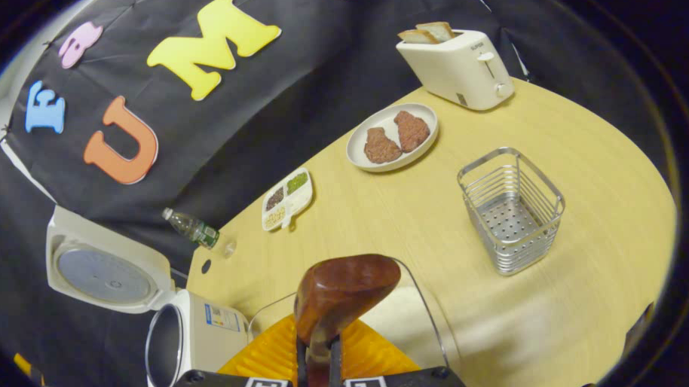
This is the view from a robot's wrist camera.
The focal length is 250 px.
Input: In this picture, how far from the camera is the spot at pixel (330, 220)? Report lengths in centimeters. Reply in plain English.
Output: The camera is separated from the spot at pixel (330, 220) by 44.1 cm.
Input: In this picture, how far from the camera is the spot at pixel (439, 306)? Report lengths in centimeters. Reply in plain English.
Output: The camera is separated from the spot at pixel (439, 306) by 22.8 cm.
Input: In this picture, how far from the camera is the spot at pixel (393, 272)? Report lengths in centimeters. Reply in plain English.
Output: The camera is separated from the spot at pixel (393, 272) by 7.1 cm.
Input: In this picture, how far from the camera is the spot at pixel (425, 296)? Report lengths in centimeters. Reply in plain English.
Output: The camera is separated from the spot at pixel (425, 296) by 24.7 cm.
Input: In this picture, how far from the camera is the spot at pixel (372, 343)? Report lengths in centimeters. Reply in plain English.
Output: The camera is separated from the spot at pixel (372, 343) by 9.5 cm.
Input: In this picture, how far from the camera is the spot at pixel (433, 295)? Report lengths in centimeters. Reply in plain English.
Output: The camera is separated from the spot at pixel (433, 295) by 24.3 cm.
